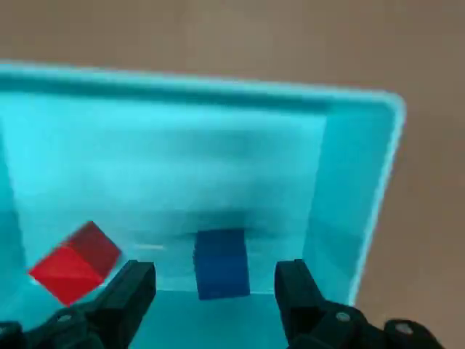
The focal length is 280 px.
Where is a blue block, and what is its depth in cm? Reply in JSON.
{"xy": [220, 254], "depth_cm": 25.9}
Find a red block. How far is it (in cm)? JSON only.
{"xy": [80, 265], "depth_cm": 24.8}
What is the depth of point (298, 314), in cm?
10.0
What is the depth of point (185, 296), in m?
0.315
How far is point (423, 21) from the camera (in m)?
0.248
